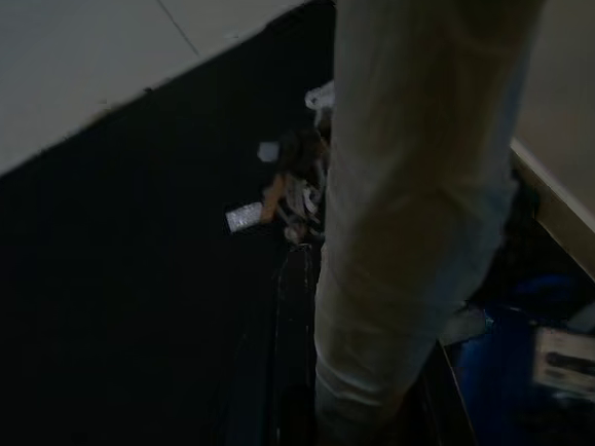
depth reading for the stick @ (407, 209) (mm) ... 50
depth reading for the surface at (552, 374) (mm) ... 671
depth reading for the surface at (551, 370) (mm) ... 673
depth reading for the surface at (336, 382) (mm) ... 63
